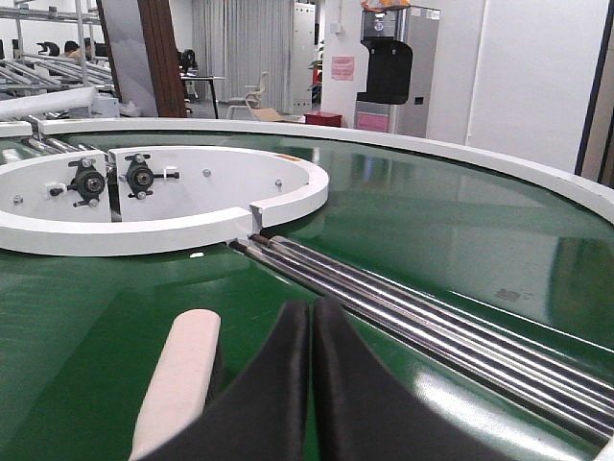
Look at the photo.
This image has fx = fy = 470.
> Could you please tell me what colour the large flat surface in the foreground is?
Dark green
> Of the point at (182, 379) and the spot at pixel (135, 133), which is a longer way from the camera?
spot at pixel (135, 133)
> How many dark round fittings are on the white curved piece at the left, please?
There are two dark round fittings.
> What's the range from the camera to the spot at pixel (368, 338), in millimeters? Just the number.
456
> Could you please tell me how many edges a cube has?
Twelve edges
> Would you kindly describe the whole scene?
A smooth green surface with a raised white curved edge fills most of the view, with long thin rods and a pale, rounded block lying on it. Dark round fittings are attached to a white curved piece on the left. Behind it is an indoor area with tall pale cabinets or panels and some clutter.
> How far into the scene is the spot at pixel (445, 228), counting from the camera, in millimeters? Just the number.
774
